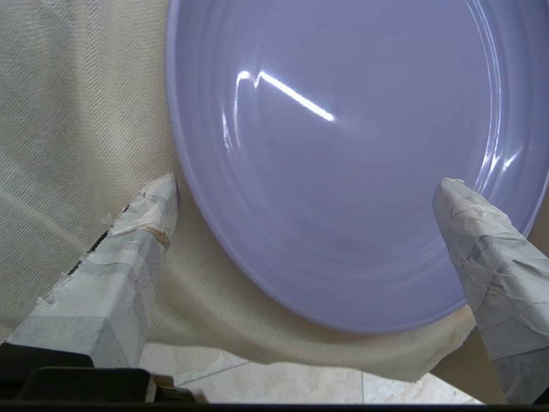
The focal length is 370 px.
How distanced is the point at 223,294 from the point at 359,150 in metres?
0.08

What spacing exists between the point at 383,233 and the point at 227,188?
0.248 feet

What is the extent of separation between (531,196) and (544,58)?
2.69 inches

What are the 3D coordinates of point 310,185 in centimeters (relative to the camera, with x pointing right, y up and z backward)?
(1.5, 0.8, -15.3)

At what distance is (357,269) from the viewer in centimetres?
15.9

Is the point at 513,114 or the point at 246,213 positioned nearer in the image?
the point at 246,213

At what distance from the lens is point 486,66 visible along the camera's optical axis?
183 mm

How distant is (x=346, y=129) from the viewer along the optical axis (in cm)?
15.9

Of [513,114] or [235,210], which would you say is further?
[513,114]

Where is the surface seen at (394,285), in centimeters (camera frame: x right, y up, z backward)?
(5.3, -3.5, -16.3)

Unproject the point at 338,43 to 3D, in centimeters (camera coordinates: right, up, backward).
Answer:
(2.7, 6.7, -15.4)

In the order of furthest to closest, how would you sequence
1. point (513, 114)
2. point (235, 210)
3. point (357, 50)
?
point (513, 114) → point (357, 50) → point (235, 210)

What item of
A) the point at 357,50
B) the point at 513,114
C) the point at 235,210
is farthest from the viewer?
the point at 513,114

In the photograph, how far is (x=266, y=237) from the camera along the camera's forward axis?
0.459ft

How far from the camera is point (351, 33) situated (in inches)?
6.14

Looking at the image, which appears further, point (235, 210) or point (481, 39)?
point (481, 39)

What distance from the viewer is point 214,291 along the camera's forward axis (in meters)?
0.14

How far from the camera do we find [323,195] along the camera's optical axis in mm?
156

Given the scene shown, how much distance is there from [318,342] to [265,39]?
0.412ft

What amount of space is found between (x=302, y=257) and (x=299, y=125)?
0.174ft

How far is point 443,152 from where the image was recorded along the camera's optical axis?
0.583 ft

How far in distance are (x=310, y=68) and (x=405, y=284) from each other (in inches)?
3.99

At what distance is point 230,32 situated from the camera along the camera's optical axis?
13.2 cm
